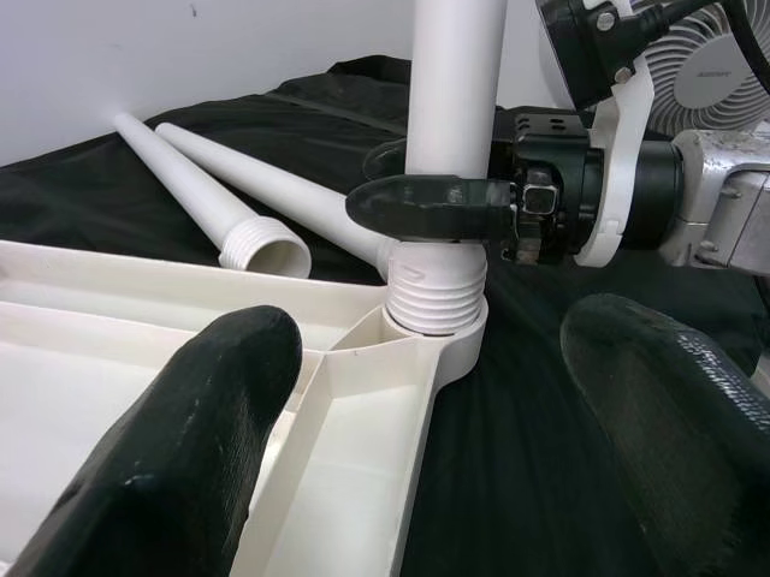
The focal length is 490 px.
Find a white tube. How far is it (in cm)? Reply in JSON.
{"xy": [308, 203], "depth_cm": 37.7}
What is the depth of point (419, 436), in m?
0.226
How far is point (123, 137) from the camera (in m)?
0.565
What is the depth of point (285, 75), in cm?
70.3
